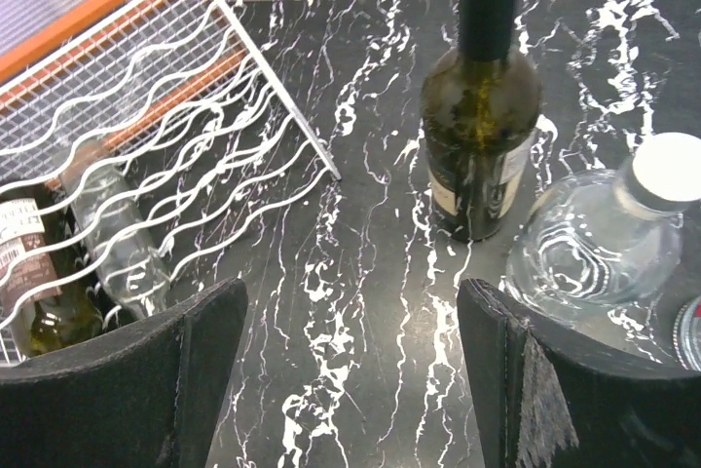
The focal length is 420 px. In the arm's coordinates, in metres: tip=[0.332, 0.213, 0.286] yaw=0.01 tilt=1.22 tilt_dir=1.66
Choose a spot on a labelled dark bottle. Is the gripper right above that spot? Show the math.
Labelled dark bottle: at (19, 283)
Where the gripper would land: (424, 350)
Error right in the image ≈ -0.379 m
Error up in the image ≈ 0.064 m
Image right, in the arm's axes = (cos(yaw), sin(yaw)) = (cos(0.01), sin(0.01)) = (1.000, 0.010)
Image up, in the arm's axes = (-sin(yaw), cos(yaw)) = (-0.010, 1.000)
Move = error right × image right + error up × image up = -0.379 × (1.000, 0.010) + 0.064 × (-0.010, 1.000) = (-0.380, 0.060) m
New position = tip + move = (0.332, 0.213) + (-0.380, 0.060) = (-0.048, 0.273) m
Length of the move = √((-0.380)² + 0.060²) = 0.385 m
Lined up (within 0.02 m)? 0.385 ≥ 0.02, so no
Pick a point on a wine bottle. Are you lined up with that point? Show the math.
Wine bottle: at (623, 224)
Where the gripper would land: (424, 350)
Error right in the image ≈ 0.122 m
Error up in the image ≈ 0.045 m
Image right, in the arm's axes = (cos(yaw), sin(yaw)) = (cos(0.01), sin(0.01)) = (1.000, 0.010)
Image up, in the arm's axes = (-sin(yaw), cos(yaw)) = (-0.010, 1.000)
Move = error right × image right + error up × image up = 0.122 × (1.000, 0.010) + 0.045 × (-0.010, 1.000) = (0.122, 0.046) m
New position = tip + move = (0.332, 0.213) + (0.122, 0.046) = (0.454, 0.259) m
Length of the move = √(0.122² + 0.046²) = 0.130 m
Lined up (within 0.02 m)? 0.130 ≥ 0.02, so no
